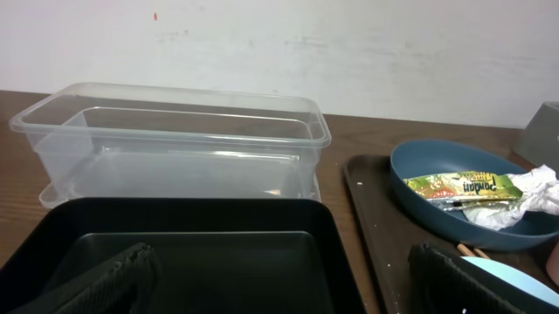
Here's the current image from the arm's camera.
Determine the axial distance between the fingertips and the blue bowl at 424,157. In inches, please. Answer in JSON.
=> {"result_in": 13.1}
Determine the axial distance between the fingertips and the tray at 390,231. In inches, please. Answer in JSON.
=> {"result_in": 7.6}
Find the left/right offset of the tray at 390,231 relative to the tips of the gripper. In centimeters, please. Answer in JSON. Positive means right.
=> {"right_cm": 13.0}
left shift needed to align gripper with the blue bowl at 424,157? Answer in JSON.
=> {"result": false}
